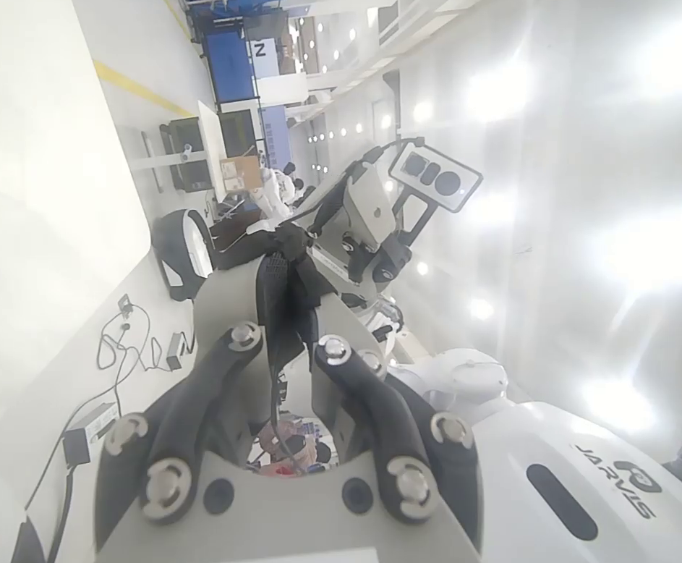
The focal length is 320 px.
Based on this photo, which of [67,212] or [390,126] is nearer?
[67,212]

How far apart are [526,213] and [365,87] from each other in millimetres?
4499

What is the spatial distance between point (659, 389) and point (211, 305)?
186.10 inches

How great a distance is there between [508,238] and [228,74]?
545.9cm

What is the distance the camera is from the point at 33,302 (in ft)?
0.93

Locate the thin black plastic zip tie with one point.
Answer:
(273, 393)

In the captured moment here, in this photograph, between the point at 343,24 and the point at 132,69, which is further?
the point at 343,24

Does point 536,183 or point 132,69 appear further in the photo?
point 536,183

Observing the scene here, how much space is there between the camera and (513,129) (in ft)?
14.54

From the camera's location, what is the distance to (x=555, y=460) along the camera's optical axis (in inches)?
15.41

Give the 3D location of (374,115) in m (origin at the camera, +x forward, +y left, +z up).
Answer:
(6.922, -0.654, 3.590)

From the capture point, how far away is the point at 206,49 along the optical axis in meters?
5.18

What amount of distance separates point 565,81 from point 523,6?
1.22 metres

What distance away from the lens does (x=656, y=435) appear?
3.69 metres

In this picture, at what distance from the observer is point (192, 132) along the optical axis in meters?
2.73

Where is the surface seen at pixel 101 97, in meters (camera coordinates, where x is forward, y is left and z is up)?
(0.481, 0.410, 0.314)

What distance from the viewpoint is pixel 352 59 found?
653.0cm

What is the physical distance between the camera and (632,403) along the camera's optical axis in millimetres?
3819
